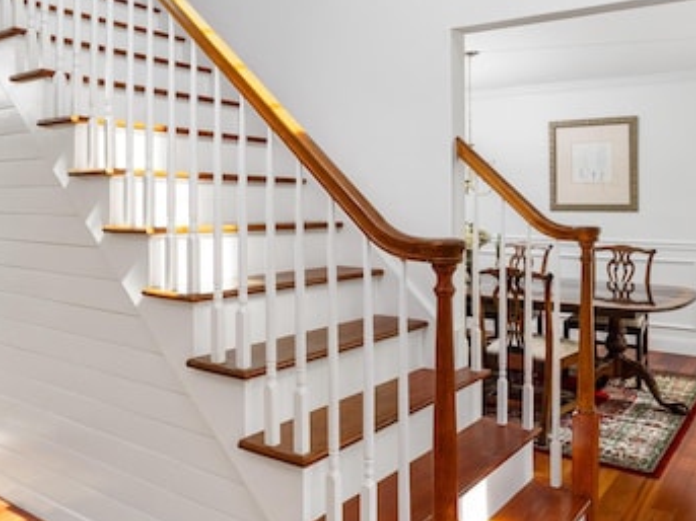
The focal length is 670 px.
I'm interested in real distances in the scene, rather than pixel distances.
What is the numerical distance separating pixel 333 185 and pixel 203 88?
2.10 m

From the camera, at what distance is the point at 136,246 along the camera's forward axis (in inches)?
88.1

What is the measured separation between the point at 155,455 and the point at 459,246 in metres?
1.37

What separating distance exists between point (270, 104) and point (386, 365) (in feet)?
3.80

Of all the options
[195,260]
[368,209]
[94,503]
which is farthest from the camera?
[94,503]

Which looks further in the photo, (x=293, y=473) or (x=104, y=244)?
(x=104, y=244)

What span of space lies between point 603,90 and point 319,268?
405 cm

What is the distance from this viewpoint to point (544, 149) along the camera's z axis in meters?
6.16

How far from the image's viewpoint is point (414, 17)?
2.74 m

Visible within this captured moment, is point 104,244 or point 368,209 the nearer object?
point 368,209

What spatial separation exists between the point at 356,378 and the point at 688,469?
1.88m

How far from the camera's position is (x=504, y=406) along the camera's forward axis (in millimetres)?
2589

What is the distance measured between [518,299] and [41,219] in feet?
8.32

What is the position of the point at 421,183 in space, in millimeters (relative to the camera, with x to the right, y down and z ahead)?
(306, -321, 2759)

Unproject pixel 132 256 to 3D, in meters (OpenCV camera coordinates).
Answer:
(-0.71, -0.02, 2.26)

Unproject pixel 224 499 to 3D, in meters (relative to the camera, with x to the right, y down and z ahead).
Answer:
(-0.38, 0.73, 2.10)

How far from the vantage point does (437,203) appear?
8.92 ft

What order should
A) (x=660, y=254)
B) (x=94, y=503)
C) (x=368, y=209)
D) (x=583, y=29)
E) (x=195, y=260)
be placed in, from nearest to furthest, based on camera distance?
(x=368, y=209) → (x=195, y=260) → (x=94, y=503) → (x=583, y=29) → (x=660, y=254)

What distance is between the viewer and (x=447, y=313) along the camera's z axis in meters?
1.56

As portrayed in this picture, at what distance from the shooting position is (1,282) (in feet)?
9.54

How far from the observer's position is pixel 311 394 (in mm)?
2254

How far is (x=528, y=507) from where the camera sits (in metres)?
2.41

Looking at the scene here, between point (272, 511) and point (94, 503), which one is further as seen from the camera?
point (94, 503)
